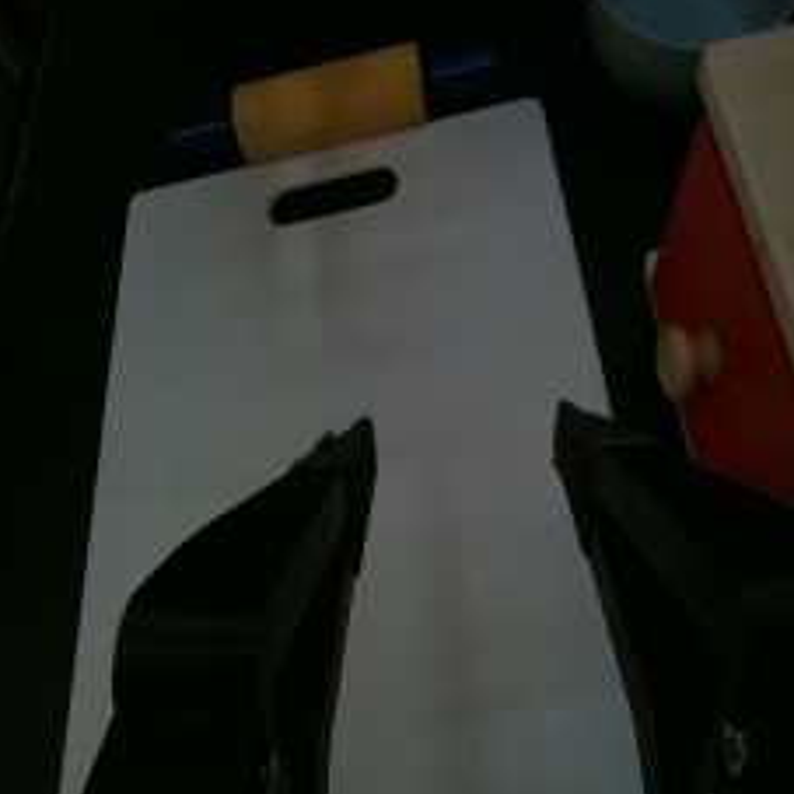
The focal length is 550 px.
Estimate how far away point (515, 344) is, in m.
0.282
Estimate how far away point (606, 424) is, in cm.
12.7
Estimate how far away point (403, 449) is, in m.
0.270
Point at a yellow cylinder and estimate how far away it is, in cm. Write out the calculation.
Position in the image: (376, 92)
Edges: (235, 127), (421, 81)
Span in the image = √((421 - 235)² + (127 - 81)²) = 192 px
Physical span ≈ 11.0 cm
Distance from the camera = focal length · physical span / span in the image = 550 · 11.0 / 192 = 31.5 cm
